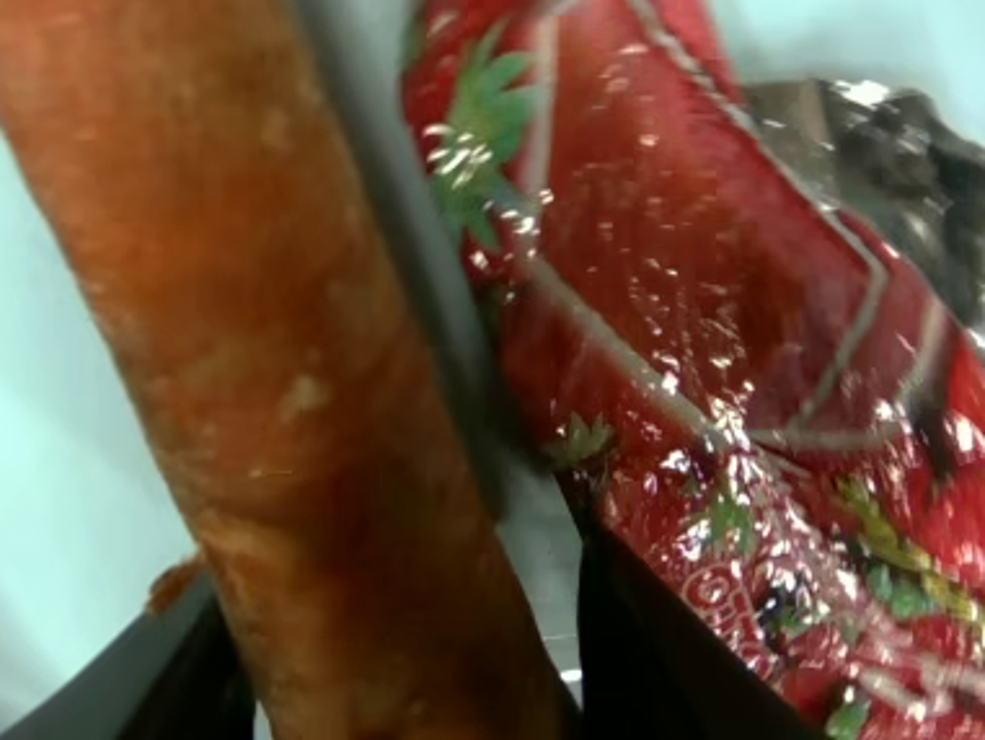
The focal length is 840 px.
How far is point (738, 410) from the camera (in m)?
0.089
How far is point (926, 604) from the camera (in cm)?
9.6
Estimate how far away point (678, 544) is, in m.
0.092
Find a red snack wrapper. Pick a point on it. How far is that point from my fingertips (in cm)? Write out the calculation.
Where the fingertips would meet: pixel (418, 575), depth ~ 9.5 cm
Red snack wrapper: pixel (769, 417), depth ~ 9.0 cm
Ahead = object depth - fingertip depth = 9.0 - 9.5 = -0.5 cm
Right of the fingertips ~ 3.8 cm
Down from the fingertips ~ -1.9 cm
Straight-line distance = sqrt(ahead**2 + right**2 + down**2) = sqrt((-0.5)**2 + 3.8**2 + (-1.9)**2) = 4.3 cm
